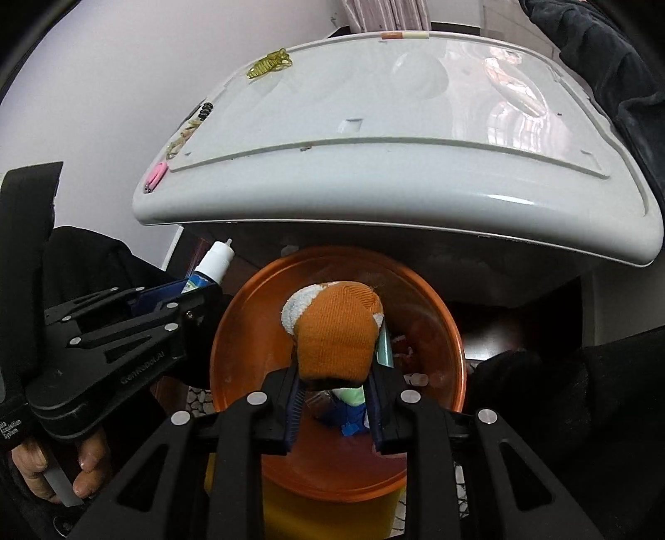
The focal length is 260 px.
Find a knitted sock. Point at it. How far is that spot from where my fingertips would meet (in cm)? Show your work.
Where the fingertips would meet: pixel (337, 358), depth ≈ 12.9 cm
Knitted sock: pixel (333, 321), depth ≈ 9.6 cm
Ahead = object depth − fingertip depth = 9.6 − 12.9 = -3.3 cm
Right of the fingertips ≈ -0.2 cm
Down from the fingertips ≈ -2.4 cm
Total distance = √(ahead² + right² + down²) = √((-3.3)² + (-0.2)² + (-2.4)²) = 4.1 cm
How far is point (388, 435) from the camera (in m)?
0.064
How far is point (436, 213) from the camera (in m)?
0.144
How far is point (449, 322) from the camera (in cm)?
18.7
